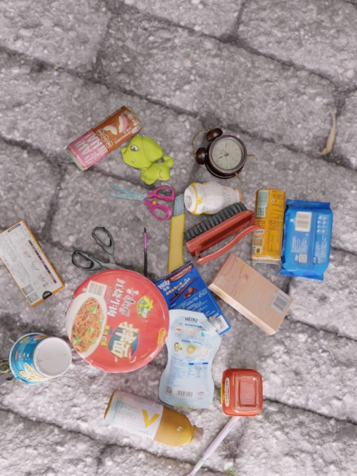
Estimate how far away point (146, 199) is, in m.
1.18
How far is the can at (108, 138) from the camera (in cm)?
116.6
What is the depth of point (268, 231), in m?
1.16
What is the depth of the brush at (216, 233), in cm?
117.0
